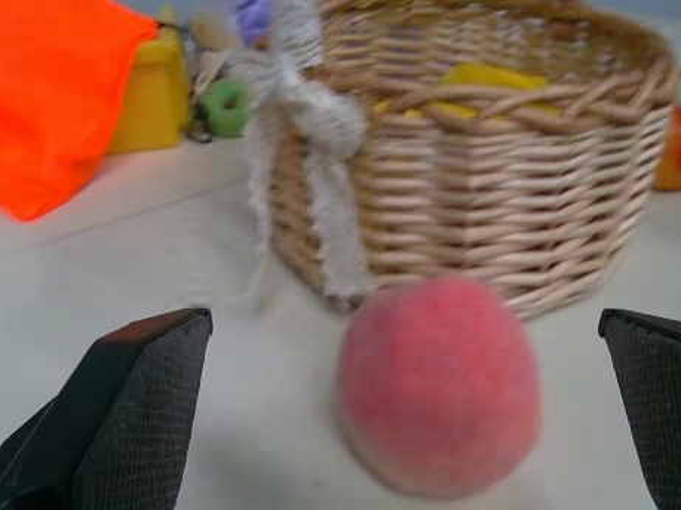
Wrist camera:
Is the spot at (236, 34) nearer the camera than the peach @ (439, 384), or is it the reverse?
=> peach @ (439, 384)
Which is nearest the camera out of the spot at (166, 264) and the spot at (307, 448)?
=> spot at (307, 448)
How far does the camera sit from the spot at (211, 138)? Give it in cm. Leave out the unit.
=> 45.2
